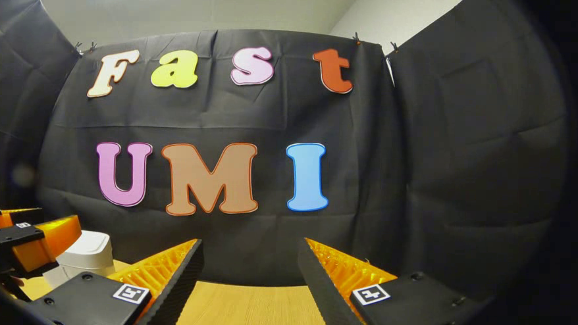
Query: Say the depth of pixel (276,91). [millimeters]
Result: 872 mm.
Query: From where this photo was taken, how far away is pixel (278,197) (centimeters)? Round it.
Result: 78 cm.
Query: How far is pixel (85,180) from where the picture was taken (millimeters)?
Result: 618 mm.
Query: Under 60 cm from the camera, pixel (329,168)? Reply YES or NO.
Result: NO.
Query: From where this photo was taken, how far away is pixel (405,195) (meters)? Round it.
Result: 0.88 m.
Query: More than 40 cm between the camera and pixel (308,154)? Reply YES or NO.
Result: YES.
